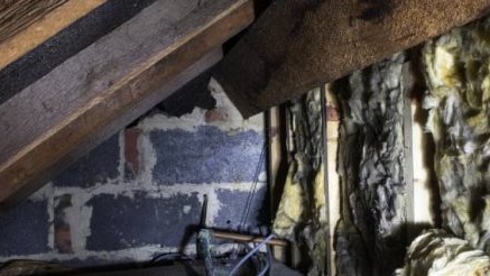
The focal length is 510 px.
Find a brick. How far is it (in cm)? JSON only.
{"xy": [140, 220], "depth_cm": 205.9}
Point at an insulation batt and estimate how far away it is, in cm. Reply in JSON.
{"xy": [370, 189], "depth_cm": 138.6}
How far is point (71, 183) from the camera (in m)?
2.001
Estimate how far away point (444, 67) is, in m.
1.068
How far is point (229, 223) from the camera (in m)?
2.098
